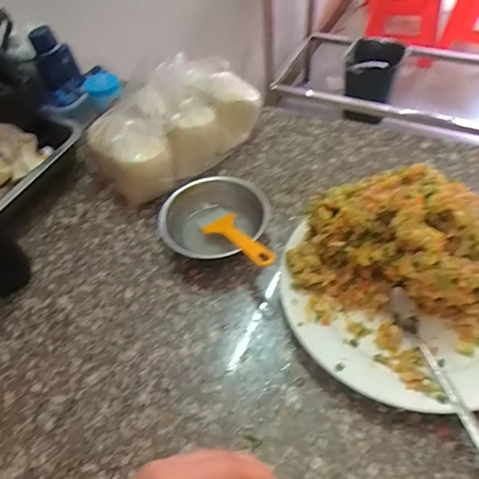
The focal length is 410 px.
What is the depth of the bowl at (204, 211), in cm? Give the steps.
Edge pixels: (157, 217), (270, 217)
Physical size: about 12.9 cm
Size in pixels = 270 - 157 = 113 px
Distance from the camera = focal length * physical size / size in pixels = 410 * 12.9 / 113 = 46.8 cm
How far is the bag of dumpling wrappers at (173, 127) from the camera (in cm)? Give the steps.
Edge pixels: (108, 180), (234, 73)
Physical size: about 22.1 cm
Size in pixels = sqrt((234 - 108)^2 + (180 - 73)^2) = 165 px
Distance from the camera = focal length * physical size / size in pixels = 410 * 22.1 / 165 = 54.9 cm
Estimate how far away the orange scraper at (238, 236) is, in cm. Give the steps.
Edge pixels: (213, 221), (275, 259)
Physical size: about 7.9 cm
Size in pixels = sqrt((275 - 213)^2 + (259 - 221)^2) = 73 px
Distance from the camera = focal length * physical size / size in pixels = 410 * 7.9 / 73 = 44.4 cm
